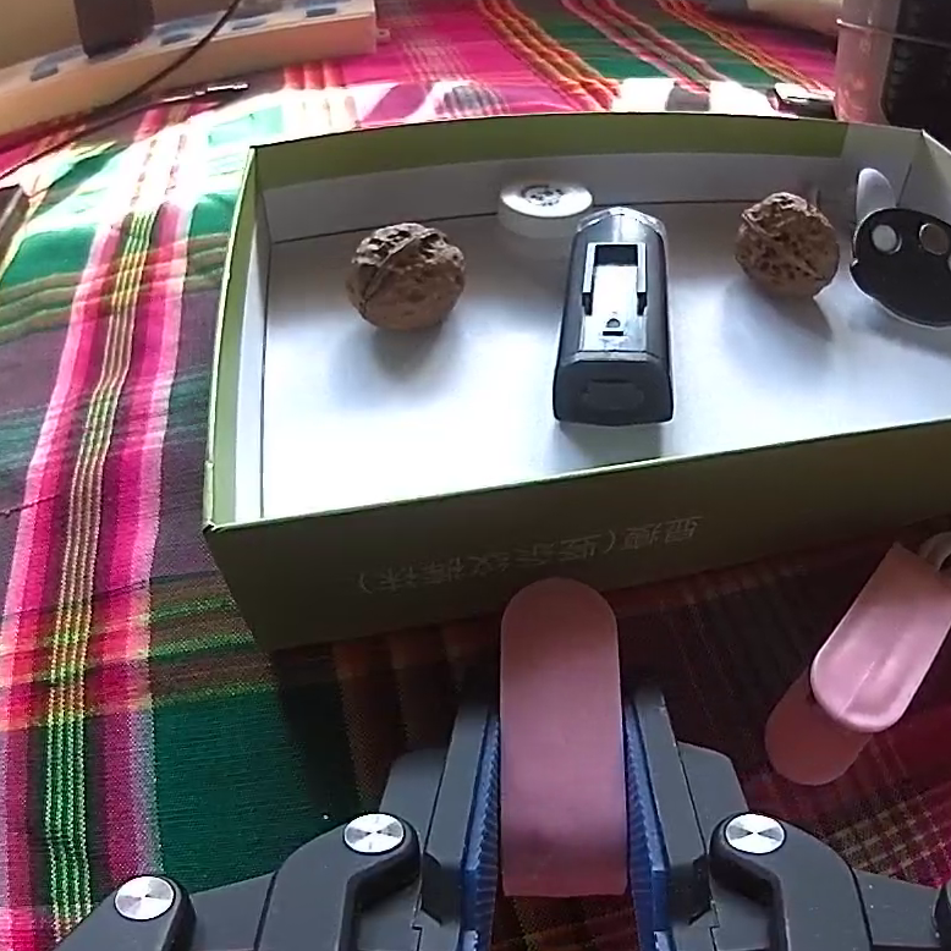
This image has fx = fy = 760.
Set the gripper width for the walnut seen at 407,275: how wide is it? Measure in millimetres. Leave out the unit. 29
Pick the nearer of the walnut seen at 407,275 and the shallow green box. shallow green box
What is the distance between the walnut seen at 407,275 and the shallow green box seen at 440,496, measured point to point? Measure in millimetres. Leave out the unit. 86
